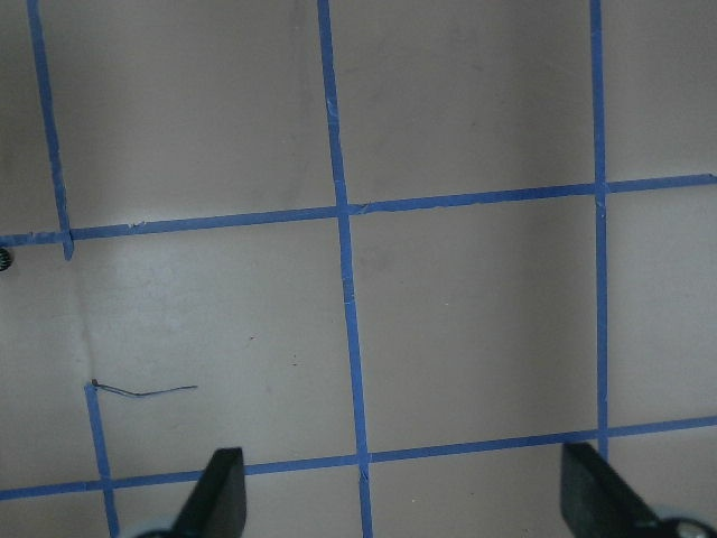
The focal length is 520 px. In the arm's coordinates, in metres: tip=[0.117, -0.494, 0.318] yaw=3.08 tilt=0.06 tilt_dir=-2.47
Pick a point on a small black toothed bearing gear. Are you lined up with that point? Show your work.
Small black toothed bearing gear: at (6, 260)
Where the gripper would land: (359, 306)
Offset right in the picture ≈ -0.313 m
Offset up in the picture ≈ 0.050 m
Picture right, in the arm's axes = (cos(yaw), sin(yaw)) = (cos(3.08), sin(3.08)) = (-0.998, 0.062)
Picture up, in the arm's axes = (-sin(yaw), cos(yaw)) = (-0.062, -0.998)
Move = offset right × picture right + offset up × picture up = -0.313 × (-0.998, 0.062) + 0.050 × (-0.062, -0.998) = (0.309, -0.069) m
New position = tip + move = (0.117, -0.494) + (0.309, -0.069) = (0.426, -0.563) m
Length of the move = √(0.309² + (-0.069)²) = 0.317 m
Lined up (within 0.02 m)? 0.317 ≥ 0.02, so no
